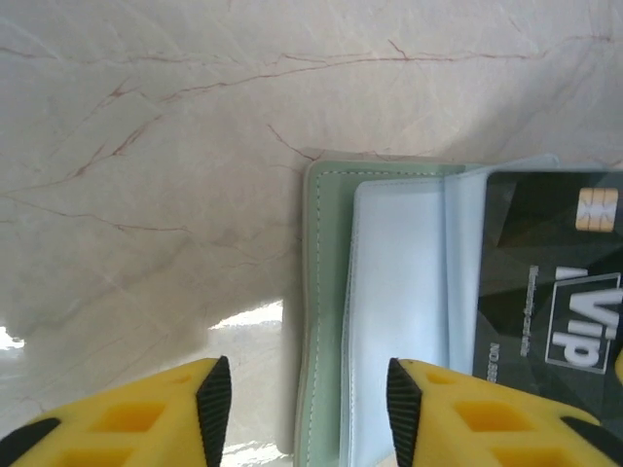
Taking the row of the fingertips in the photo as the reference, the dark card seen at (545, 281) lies above it.
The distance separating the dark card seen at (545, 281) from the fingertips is 76 mm.
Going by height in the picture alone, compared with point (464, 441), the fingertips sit higher.
